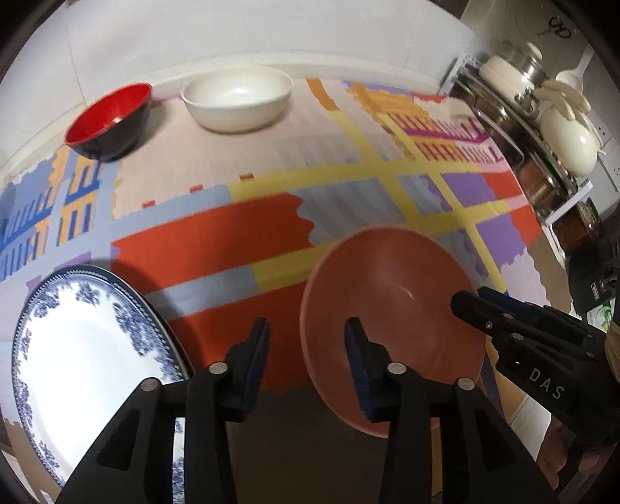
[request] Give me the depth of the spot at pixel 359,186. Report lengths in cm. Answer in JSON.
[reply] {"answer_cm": 22.9}
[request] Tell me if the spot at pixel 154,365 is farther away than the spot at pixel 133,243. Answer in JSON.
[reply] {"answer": false}
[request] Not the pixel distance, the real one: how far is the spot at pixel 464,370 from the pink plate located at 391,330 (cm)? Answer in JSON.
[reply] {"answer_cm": 6.4}
